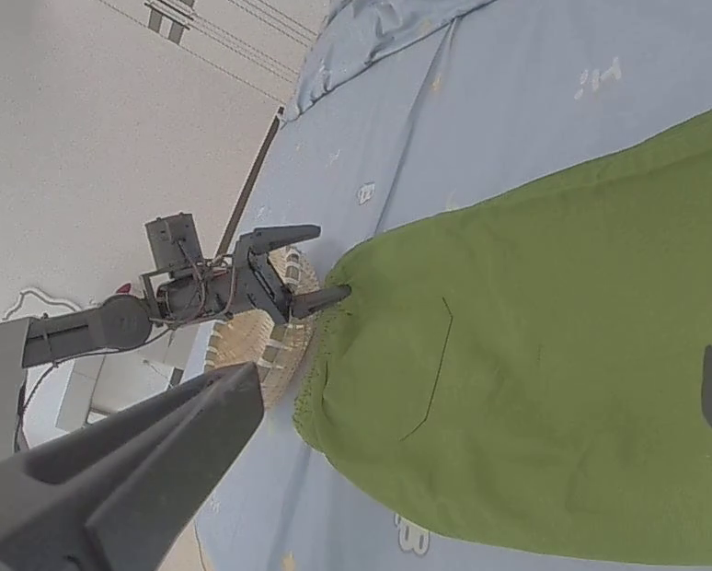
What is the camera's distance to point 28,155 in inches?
118.03

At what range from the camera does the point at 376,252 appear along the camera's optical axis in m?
0.519

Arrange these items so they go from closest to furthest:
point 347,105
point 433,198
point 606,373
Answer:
1. point 606,373
2. point 433,198
3. point 347,105

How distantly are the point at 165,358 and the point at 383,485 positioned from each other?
3418 mm

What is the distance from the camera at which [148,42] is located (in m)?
2.891

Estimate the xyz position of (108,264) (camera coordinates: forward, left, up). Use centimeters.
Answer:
(337.6, 176.1, 6.8)

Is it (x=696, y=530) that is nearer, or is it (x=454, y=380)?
(x=696, y=530)

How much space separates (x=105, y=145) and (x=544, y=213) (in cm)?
348.1

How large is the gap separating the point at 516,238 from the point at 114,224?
3489mm

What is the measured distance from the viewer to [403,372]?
0.431 m

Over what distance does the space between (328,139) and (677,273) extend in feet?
2.646

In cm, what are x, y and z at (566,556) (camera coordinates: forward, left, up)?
(24.6, -10.6, -15.7)

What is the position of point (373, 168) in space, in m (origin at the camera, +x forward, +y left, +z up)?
(0.701, -0.022, 0.171)

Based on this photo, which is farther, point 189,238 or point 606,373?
point 189,238

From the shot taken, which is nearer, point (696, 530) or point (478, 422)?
point (696, 530)

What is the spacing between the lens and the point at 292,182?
1.070m

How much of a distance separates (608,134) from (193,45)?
8.009 ft

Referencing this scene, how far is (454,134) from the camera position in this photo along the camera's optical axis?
526 millimetres

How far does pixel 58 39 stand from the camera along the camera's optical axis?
2.838 metres

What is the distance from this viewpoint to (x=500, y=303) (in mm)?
360

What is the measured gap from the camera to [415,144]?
0.604 meters

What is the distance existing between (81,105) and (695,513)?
3.709 meters

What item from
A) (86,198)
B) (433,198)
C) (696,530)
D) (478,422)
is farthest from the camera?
(86,198)
